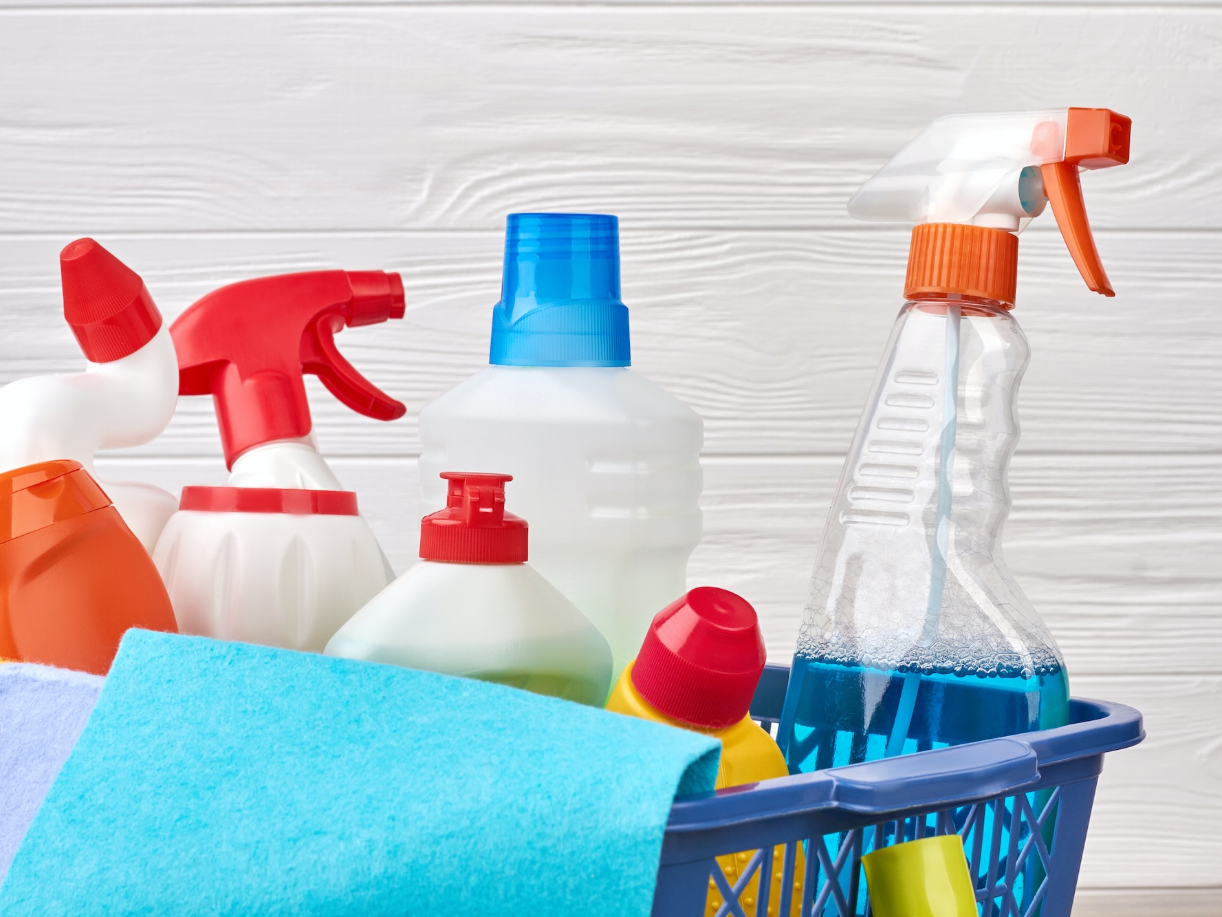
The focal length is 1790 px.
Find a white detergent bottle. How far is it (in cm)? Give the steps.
Location: (577, 428)
Endpoints: (519, 214), (635, 651)
Size in pixels = √((635 - 519)² + (651 - 214)²) = 452 px
Real size ≈ 18.7 cm
Depth = focal length × real size / size in pixels = 1790 × 18.7 / 452 = 74.1 cm
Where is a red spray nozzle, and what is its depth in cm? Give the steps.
Location: (281, 349)
Endpoints: (182, 393), (402, 299)
Size in pixels = √((402 - 182)² + (393 - 299)²) = 239 px
Real size ≈ 10.0 cm
Depth = focal length × real size / size in pixels = 1790 × 10.0 / 239 = 74.9 cm
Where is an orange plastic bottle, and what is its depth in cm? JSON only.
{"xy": [49, 567], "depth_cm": 62.3}
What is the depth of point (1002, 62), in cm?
100.3
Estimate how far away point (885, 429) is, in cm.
69.2
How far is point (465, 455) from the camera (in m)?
0.738
